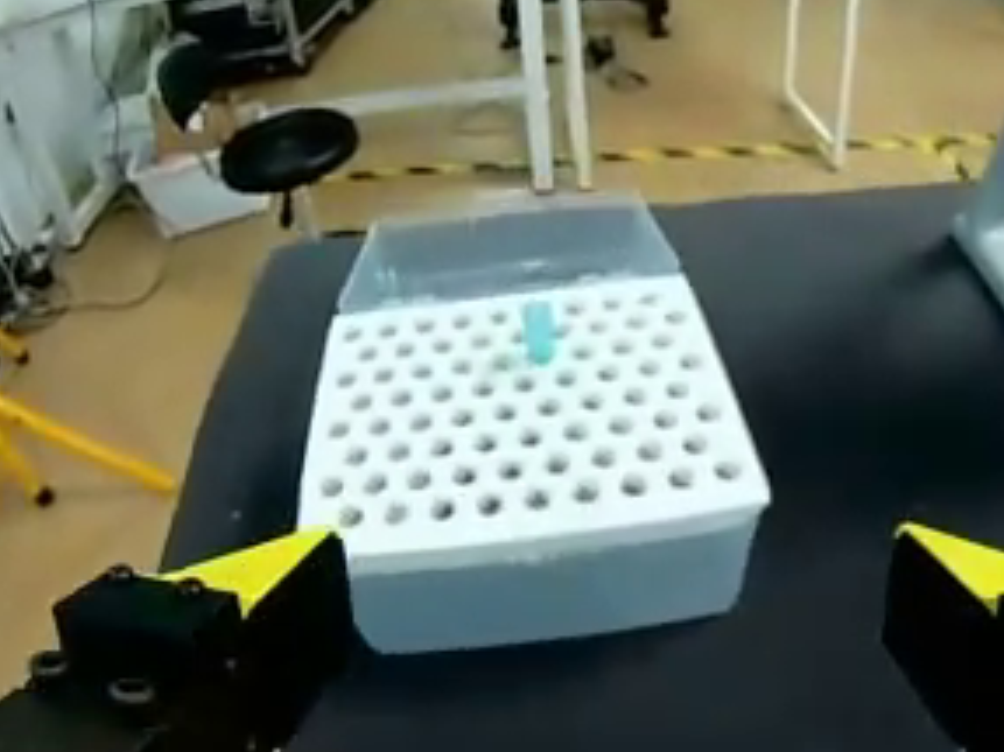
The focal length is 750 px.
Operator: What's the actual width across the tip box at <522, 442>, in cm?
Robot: 13.1 centimetres
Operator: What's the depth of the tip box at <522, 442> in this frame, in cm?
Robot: 21.1 centimetres
